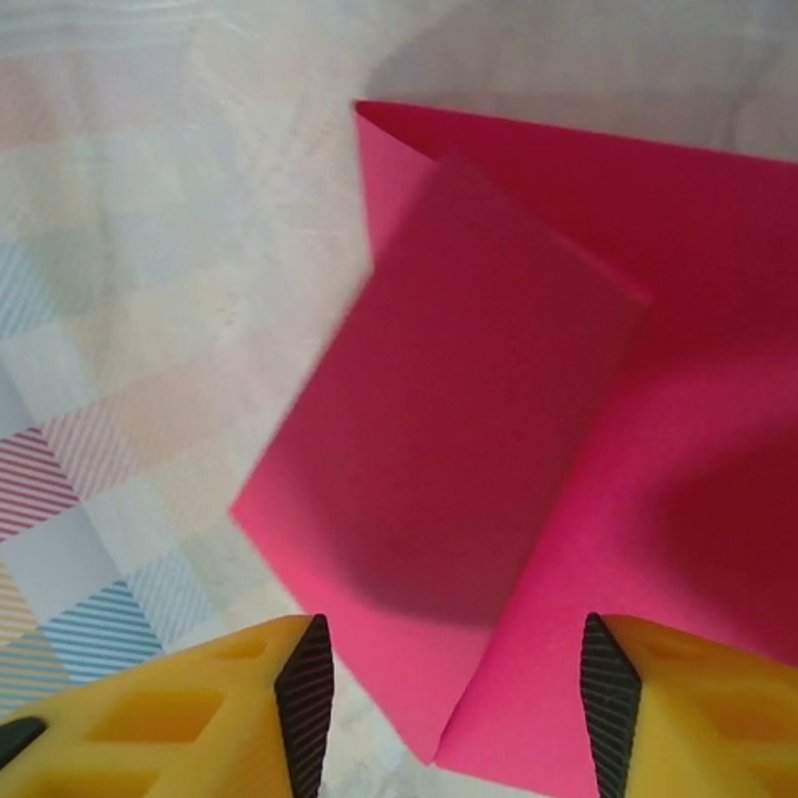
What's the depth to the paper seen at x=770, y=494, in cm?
Approx. 7.9 centimetres
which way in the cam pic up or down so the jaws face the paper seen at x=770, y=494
Up
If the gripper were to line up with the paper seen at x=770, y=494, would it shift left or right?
Right
